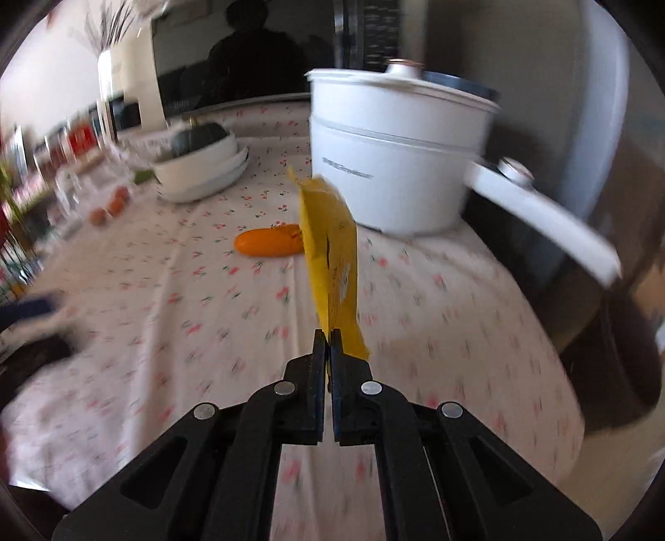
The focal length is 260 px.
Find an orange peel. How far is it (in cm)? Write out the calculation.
Position in the image: (268, 241)
Opposite edges: (265, 227), (270, 257)
Size in pixels = sqrt((270 - 265)^2 + (257 - 227)^2) = 30 px
Actual size ≈ 3.3 cm
Distance = focal length * actual size / size in pixels = 260 * 3.3 / 30 = 28.6 cm
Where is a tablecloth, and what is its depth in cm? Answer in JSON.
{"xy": [437, 300], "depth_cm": 22.7}
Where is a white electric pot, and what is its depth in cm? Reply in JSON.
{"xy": [395, 167], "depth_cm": 23.4}
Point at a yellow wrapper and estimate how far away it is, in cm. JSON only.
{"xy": [333, 254], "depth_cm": 12.1}
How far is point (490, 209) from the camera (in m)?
0.39
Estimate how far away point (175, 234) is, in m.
0.31
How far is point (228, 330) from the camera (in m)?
0.20
